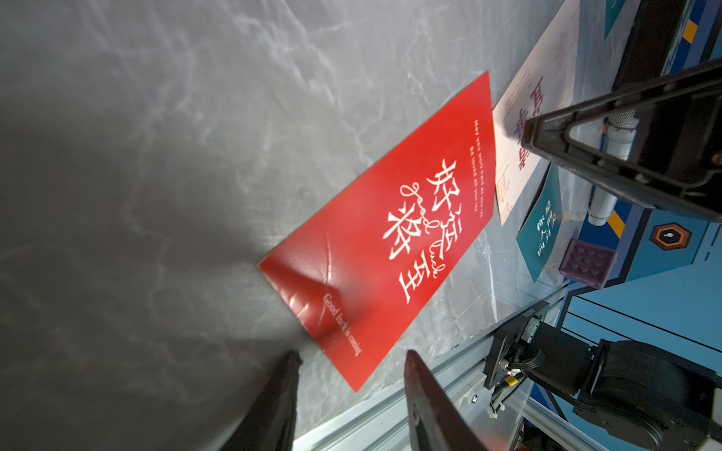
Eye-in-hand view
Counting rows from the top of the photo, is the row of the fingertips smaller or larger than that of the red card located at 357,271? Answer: larger
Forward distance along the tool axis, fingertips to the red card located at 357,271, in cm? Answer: 2.2 cm
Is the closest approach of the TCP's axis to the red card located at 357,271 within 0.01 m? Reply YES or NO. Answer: NO
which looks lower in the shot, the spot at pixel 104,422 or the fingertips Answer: the spot at pixel 104,422
